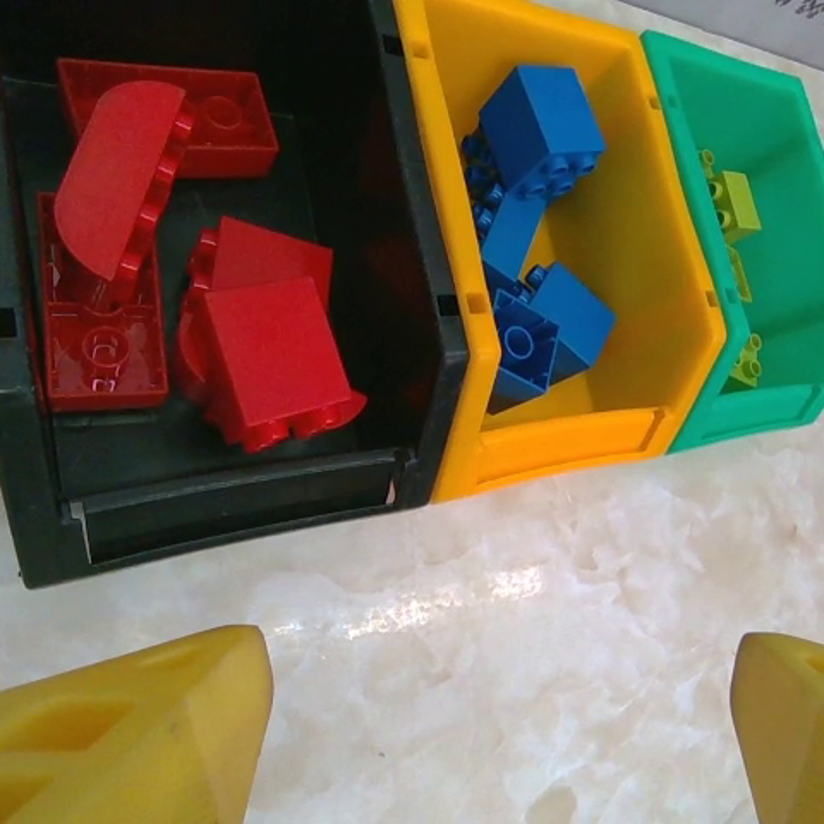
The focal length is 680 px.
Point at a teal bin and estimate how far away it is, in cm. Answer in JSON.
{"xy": [739, 110], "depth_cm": 34.3}
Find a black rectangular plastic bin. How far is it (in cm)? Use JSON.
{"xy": [217, 493], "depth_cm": 19.1}
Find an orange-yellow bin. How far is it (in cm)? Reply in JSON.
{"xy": [620, 232], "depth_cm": 29.8}
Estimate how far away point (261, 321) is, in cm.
18.6
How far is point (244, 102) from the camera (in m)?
0.249
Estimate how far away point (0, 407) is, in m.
0.141
